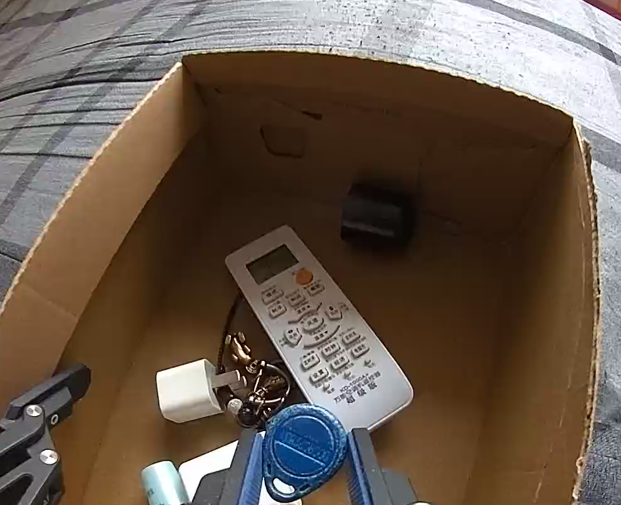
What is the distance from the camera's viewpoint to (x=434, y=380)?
19.8 cm

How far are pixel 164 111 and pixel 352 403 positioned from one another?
0.183 metres

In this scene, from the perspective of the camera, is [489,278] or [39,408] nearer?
[39,408]

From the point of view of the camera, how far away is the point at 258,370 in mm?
198

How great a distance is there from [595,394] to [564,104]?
0.384 meters

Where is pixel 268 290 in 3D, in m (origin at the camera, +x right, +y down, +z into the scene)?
(-0.024, 0.021, 0.217)

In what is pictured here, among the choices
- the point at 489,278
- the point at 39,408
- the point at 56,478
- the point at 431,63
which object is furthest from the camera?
the point at 431,63

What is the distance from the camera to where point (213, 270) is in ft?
0.807

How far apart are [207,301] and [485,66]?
1.245 ft

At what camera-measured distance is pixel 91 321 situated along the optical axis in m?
0.174

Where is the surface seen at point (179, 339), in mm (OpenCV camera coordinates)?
(-80, 51, 223)

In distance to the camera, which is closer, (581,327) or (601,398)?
(581,327)

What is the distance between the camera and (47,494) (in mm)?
90

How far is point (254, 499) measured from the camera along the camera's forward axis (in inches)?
3.30

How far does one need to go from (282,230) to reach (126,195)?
101mm

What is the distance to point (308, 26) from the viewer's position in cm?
42.3

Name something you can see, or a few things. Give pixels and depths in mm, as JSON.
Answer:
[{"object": "pale teal tube", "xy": [162, 487], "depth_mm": 156}, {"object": "white remote", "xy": [315, 327], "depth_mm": 197}, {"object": "blue key fob", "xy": [303, 449], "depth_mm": 106}, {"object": "cardboard box", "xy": [530, 358], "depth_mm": 149}]

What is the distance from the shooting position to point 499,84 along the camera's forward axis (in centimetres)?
34.9
